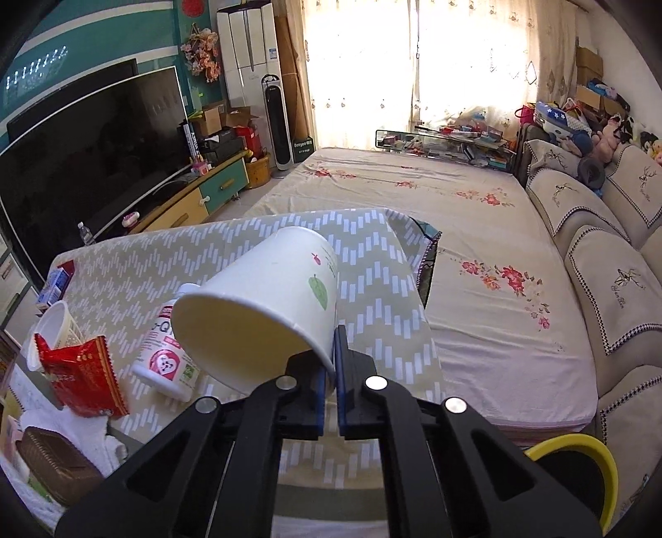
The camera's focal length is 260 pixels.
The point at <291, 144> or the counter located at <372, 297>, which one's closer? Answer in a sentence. Of the counter located at <372, 297> and the point at <291, 144>, the lower depth value goes to the counter located at <372, 297>.
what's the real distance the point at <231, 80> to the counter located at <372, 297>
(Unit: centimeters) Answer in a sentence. The distance of the point at <231, 80> from the counter located at <372, 297> is about 247.4 cm.
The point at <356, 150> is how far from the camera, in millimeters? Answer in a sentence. The range from the camera to the point at <356, 150> is 2105 mm.
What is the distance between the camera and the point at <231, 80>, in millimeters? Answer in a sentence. Looking through the camera, the point at <231, 80> is about 1704 mm away.
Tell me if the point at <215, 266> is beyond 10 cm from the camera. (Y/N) Y.
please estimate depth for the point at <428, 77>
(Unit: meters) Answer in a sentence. The range from the camera to the point at <428, 77> is 1.689 m.
